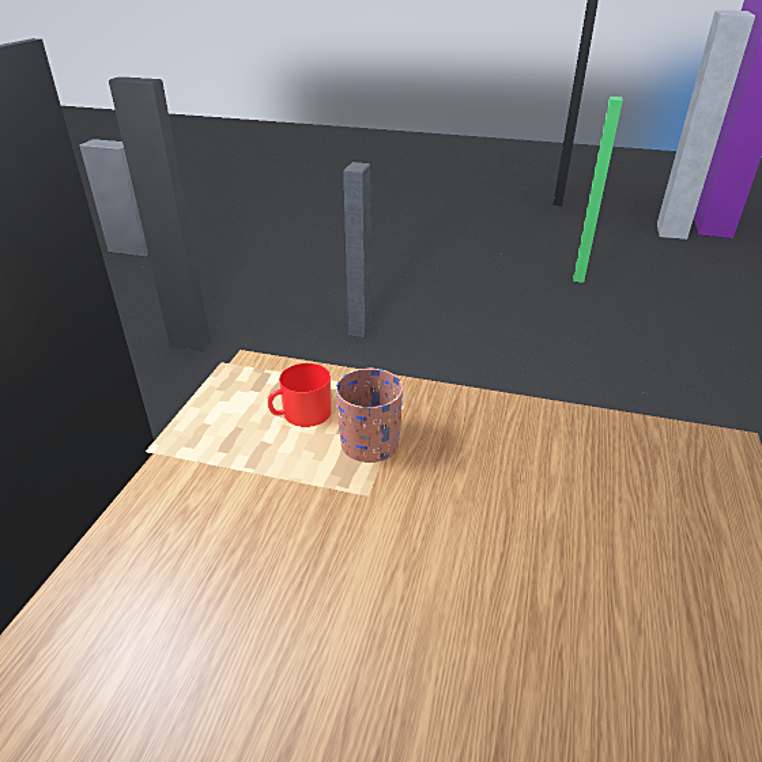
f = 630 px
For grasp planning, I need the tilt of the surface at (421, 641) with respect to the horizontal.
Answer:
0 degrees
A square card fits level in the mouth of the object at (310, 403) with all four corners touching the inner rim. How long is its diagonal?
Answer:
9.1 cm
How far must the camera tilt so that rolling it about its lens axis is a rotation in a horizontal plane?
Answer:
54 degrees
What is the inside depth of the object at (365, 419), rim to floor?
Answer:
11.8 cm
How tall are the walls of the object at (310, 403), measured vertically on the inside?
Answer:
7.6 cm
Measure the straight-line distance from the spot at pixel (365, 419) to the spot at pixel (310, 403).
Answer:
14.8 cm
